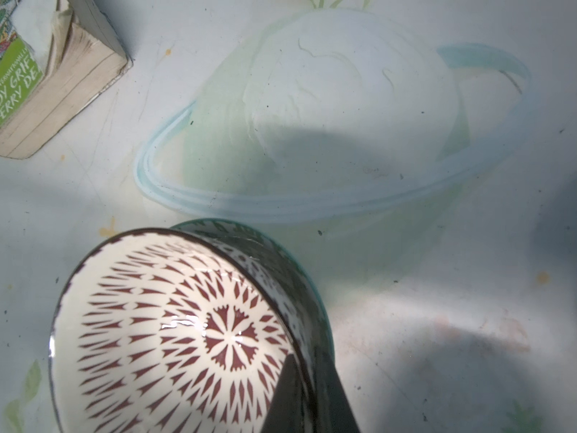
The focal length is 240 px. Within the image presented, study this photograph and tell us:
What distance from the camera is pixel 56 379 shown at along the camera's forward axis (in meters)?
0.109

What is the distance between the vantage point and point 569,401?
12.2 cm

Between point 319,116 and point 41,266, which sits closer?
point 319,116

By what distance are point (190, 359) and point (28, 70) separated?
22.9 centimetres

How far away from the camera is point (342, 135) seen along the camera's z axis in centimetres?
16.7

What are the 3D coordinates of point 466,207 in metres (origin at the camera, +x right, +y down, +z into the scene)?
(0.109, -0.005, 0.143)

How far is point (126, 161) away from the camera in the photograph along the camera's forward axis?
8.32 inches

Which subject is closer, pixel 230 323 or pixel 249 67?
pixel 230 323

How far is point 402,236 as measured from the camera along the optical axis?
15.0 centimetres

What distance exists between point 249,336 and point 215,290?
0.029 meters

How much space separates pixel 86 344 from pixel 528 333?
0.229 metres

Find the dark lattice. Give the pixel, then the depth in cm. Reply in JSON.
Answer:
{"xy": [177, 337], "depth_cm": 13.0}

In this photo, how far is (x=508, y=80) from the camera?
145 mm

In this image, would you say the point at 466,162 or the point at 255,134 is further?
the point at 255,134

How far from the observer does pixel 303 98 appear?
0.177m

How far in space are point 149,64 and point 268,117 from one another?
118mm

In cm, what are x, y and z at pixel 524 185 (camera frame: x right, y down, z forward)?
(13.9, -1.7, 13.7)

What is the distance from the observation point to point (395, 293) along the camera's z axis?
0.148m
